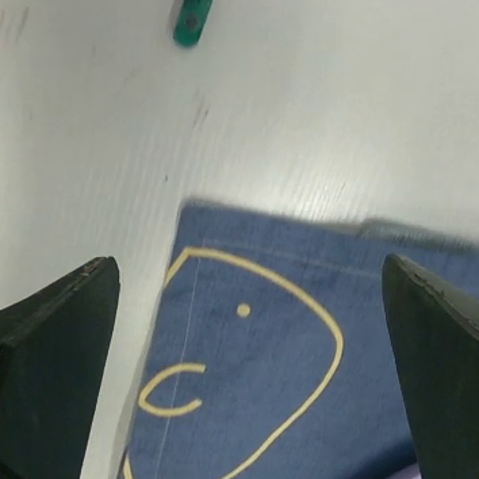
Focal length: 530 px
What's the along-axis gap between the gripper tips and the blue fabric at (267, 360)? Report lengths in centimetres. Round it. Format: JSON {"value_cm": 4}
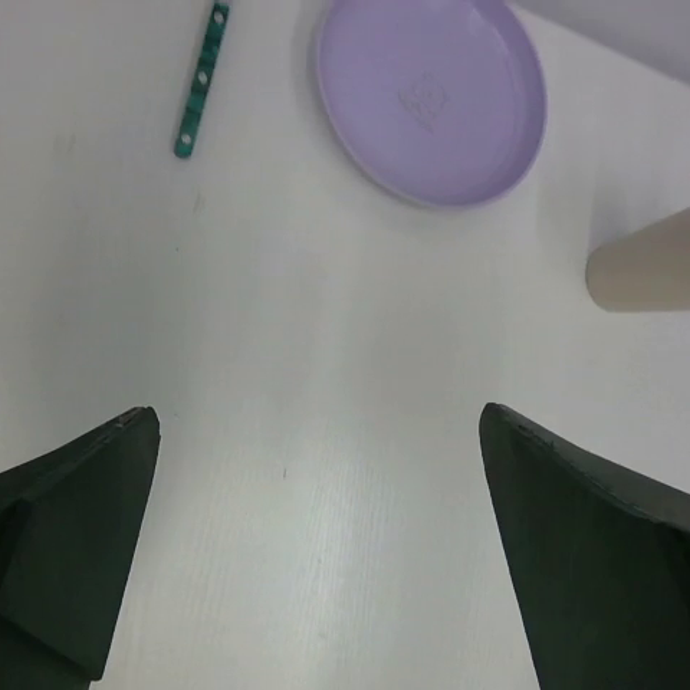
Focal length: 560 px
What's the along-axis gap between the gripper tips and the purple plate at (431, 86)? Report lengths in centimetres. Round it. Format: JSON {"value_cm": 36}
